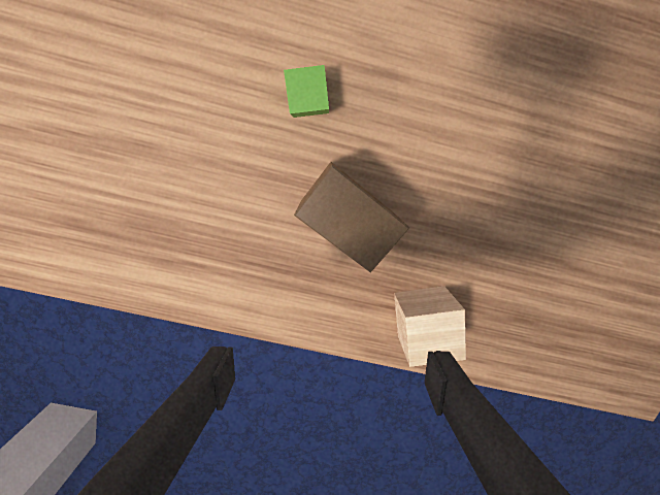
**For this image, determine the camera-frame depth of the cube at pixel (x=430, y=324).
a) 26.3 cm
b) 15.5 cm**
a

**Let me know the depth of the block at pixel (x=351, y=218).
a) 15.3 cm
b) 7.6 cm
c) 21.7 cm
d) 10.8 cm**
c

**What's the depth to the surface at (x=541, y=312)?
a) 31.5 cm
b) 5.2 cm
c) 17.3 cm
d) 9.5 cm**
a

